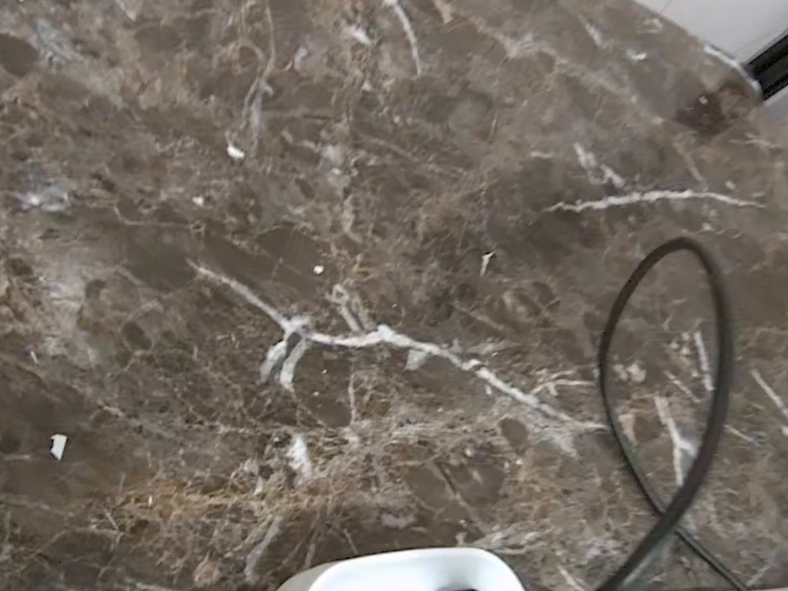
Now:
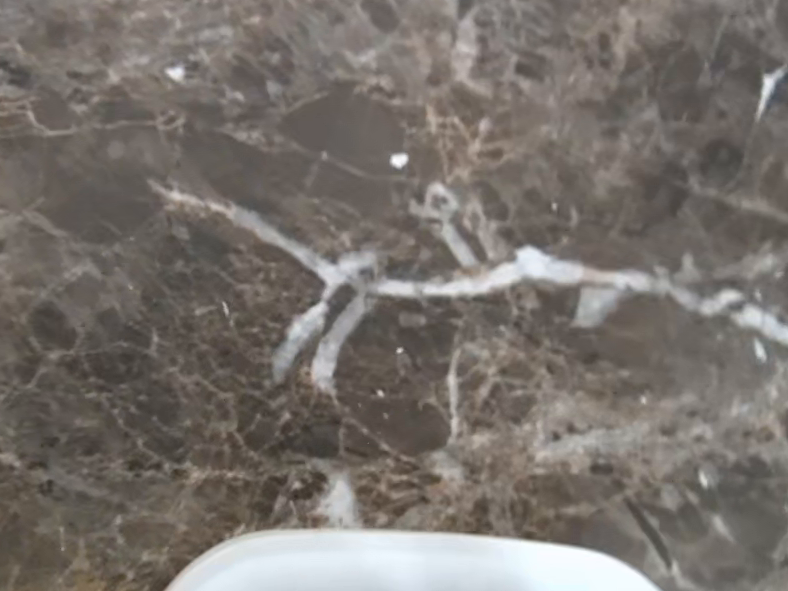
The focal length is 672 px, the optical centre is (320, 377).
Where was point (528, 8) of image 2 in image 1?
[376, 200]
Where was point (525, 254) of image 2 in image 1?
[382, 328]
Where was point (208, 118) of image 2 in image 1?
[217, 229]
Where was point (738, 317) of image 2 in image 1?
[478, 373]
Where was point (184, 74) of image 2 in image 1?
[203, 202]
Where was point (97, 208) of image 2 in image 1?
[158, 270]
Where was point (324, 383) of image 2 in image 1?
[287, 385]
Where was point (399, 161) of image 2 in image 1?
[318, 270]
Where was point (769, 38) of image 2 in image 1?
[484, 236]
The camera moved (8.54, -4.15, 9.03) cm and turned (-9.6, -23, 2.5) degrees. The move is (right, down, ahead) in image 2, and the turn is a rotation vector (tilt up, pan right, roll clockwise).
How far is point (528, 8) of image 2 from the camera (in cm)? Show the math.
Same point in image 1: (376, 200)
Lens distortion: small, but non-square pixels can throw off triangulation
Estimated depth ≈ 17.0 cm
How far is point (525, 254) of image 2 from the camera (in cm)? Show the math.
Same point in image 1: (382, 328)
Lens distortion: small
With the camera's turn undone = (382, 328) rotated by (9.6, 23, -2.5) degrees = (683, 187)
Shift in x = 683 - 525 = 158 px
Pixels from centre = 683 - 320 = 363 px
Depth = (focal length * move right - pixels from centre * move ahead) / shift = (672 * 8.54 - 363 * 9.03) / 158 = (5738.88 - 3277.89) / 158 = 2460.99 / 158 = 15.6 cm
